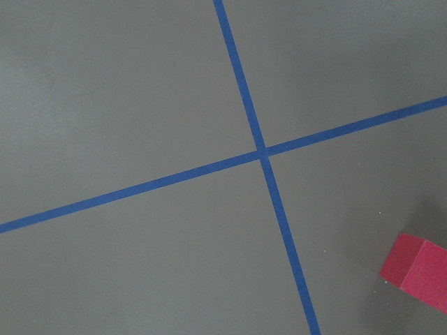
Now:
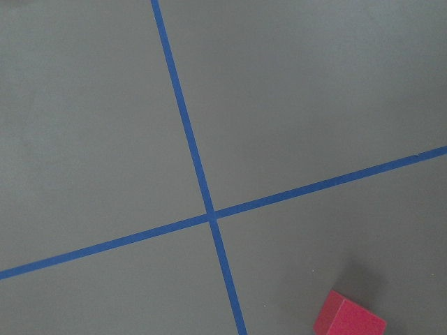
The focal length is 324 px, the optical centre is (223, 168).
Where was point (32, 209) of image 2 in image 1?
[59, 148]
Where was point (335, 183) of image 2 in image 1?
[406, 114]
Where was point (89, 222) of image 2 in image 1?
[124, 161]
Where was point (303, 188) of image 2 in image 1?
[369, 120]
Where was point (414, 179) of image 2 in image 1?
out of view
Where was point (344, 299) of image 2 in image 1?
[425, 241]
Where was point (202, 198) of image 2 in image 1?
[251, 133]
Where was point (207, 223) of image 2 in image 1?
[258, 161]
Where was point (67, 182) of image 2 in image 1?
[96, 117]
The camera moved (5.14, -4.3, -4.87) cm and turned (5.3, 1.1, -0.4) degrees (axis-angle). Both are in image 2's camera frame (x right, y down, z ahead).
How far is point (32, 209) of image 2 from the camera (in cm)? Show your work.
Same point in image 1: (59, 148)
Lens distortion: small
Corrected for the turn = (59, 148) rotated by (-5.3, -1.1, 0.4) degrees = (51, 177)
Shift in y = 177 - 209 = -32 px
Pixels from centre = 177 - 168 = 9 px
Depth = (focal length * move down - pixels from centre * move ahead) / shift = (324 * (-4.3) - 9 * (-4.87)) / (-32) = (-1393.2 - (-43.83)) / (-32) = -1349.37 / (-32) = 42.2 cm
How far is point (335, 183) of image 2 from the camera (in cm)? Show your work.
Same point in image 1: (406, 114)
Lens distortion: small
Corrected for the turn = (406, 114) rotated by (-5.3, -1.1, 0.4) degrees = (396, 146)
Shift in x = 396 - 335 = 61 px
Pixels from centre = 396 - 223 = 173 px
Depth = (focal length * move right - pixels from centre * move ahead) / shift = (324 * 5.14 - 173 * (-4.87)) / 61 = (1665.36 - (-842.51)) / 61 = 2507.87 / 61 = 41.1 cm
